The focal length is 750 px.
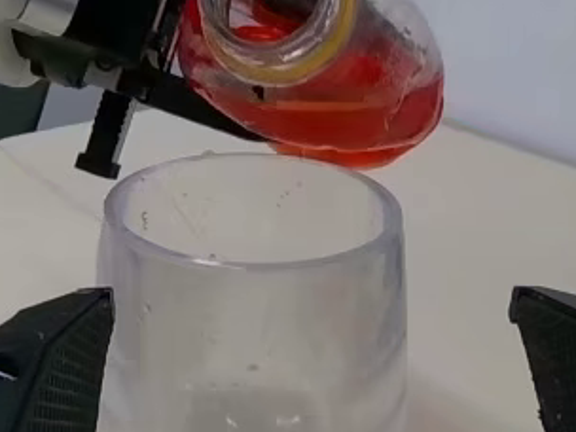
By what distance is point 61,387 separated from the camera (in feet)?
0.25

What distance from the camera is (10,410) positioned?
65 millimetres

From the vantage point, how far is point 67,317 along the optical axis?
8.3 cm

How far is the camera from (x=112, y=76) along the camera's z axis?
0.20 m
